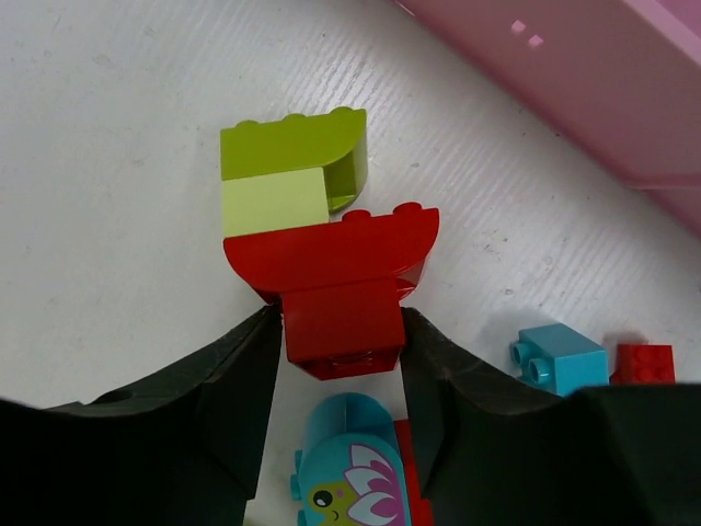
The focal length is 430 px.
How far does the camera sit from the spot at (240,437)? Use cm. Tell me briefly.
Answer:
Close to 9.8 centimetres.
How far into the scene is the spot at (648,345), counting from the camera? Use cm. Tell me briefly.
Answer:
Roughly 16.9 centimetres.
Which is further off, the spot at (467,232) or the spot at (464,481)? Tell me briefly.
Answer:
The spot at (467,232), by depth.
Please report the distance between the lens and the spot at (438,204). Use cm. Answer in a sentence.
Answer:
I'd estimate 16.8 centimetres.
